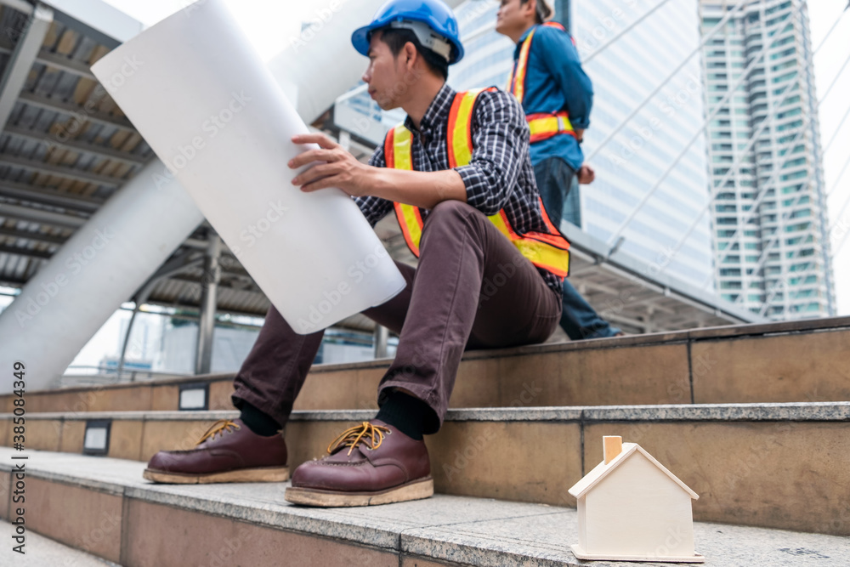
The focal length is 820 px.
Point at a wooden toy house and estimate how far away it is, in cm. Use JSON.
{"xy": [634, 508], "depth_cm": 97.7}
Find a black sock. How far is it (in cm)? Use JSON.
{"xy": [405, 414], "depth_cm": 140.6}
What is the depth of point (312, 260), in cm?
134.1
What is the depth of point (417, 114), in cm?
181.1
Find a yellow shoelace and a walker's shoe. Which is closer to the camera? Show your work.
Yellow shoelace: at (359, 437), depth ≈ 136.6 cm
Walker's shoe: at (223, 458), depth ≈ 160.8 cm
Compare the depths: 136.6 < 160.8
Closer to the camera: yellow shoelace
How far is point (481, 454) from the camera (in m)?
1.459
